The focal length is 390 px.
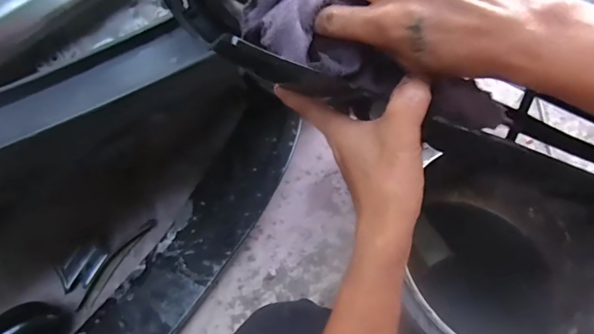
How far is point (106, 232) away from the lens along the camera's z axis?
0.906m

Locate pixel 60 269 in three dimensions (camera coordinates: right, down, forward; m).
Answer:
(-0.516, 0.225, 0.862)

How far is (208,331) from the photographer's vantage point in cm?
79.4

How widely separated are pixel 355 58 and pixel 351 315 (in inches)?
7.65

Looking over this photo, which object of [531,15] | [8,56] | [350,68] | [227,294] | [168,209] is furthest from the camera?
[168,209]

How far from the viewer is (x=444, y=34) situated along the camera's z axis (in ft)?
0.837

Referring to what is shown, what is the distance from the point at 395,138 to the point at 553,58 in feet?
0.344

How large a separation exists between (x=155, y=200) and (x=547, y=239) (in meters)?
0.822

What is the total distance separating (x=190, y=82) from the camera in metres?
0.809

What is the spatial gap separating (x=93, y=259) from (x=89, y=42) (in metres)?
0.504

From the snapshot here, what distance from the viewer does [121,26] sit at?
61.8cm

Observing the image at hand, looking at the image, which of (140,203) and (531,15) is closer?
(531,15)

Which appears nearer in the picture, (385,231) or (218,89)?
(385,231)

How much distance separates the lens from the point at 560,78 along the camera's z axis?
0.780ft

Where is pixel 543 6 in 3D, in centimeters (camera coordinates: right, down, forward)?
(15.2, -9.9, 24.2)

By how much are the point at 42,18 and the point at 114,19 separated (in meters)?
0.100

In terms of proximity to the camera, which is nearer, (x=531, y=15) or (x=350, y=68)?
(x=531, y=15)

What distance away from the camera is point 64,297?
2.810 ft

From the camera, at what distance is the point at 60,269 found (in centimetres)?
86.2

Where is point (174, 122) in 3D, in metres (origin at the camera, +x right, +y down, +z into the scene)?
(-0.265, -0.098, 0.856)

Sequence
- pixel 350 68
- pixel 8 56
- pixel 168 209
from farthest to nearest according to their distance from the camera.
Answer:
pixel 168 209 → pixel 8 56 → pixel 350 68

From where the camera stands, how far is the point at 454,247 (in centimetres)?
65.5

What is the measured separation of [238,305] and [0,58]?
594 millimetres
